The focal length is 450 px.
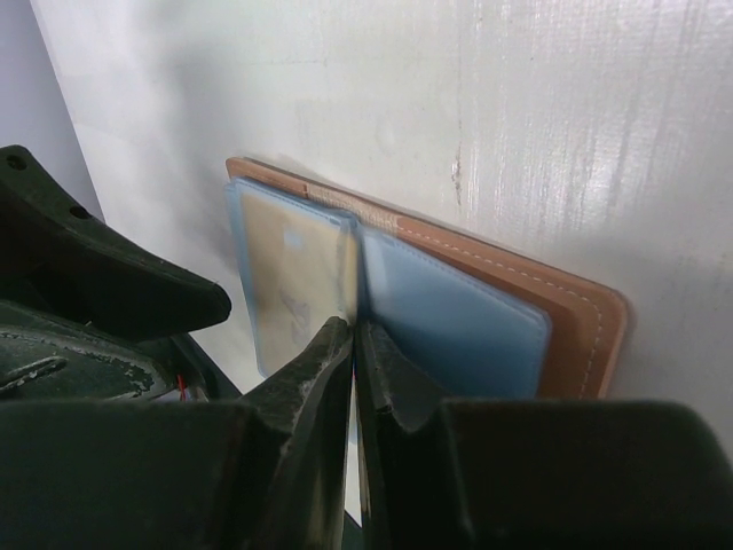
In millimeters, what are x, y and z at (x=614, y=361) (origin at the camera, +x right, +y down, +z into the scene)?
(48, 17, 85)

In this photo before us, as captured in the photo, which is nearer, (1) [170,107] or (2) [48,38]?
(1) [170,107]

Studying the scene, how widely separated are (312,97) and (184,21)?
9.6 cm

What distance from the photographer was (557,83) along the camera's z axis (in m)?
0.078

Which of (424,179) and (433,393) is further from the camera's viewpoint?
(424,179)

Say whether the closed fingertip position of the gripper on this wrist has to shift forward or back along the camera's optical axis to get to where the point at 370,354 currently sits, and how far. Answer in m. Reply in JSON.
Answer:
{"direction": "back", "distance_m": 0.044}

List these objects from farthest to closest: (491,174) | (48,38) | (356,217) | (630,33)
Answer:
(48,38)
(356,217)
(491,174)
(630,33)

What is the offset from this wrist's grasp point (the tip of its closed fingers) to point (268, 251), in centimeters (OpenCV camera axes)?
(-3.4, -2.6, 2.5)

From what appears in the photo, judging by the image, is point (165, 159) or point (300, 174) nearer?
point (300, 174)

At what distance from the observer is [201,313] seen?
0.623 feet

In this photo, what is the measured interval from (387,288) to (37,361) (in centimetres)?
12.6

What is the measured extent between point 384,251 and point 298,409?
0.061 metres

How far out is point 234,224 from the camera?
7.45 inches

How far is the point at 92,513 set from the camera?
0.028m

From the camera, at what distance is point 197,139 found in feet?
0.726

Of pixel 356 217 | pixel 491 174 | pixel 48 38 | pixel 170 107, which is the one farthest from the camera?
pixel 48 38

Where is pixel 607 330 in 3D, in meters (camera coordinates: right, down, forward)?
(0.046, 0.011, 0.083)

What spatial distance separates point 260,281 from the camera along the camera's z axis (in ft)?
0.621

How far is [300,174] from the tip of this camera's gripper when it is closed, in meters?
0.056

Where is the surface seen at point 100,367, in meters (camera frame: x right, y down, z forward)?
(-0.090, 0.032, 0.151)

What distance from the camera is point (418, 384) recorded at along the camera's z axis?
87mm

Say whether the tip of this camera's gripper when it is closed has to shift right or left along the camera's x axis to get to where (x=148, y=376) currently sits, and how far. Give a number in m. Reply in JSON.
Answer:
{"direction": "left", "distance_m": 0.070}

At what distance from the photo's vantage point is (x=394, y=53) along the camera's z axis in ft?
0.345

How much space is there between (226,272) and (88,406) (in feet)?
0.754

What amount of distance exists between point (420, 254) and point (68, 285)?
16.7 centimetres

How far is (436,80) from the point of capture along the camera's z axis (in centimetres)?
9.8

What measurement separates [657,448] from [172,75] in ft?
0.807
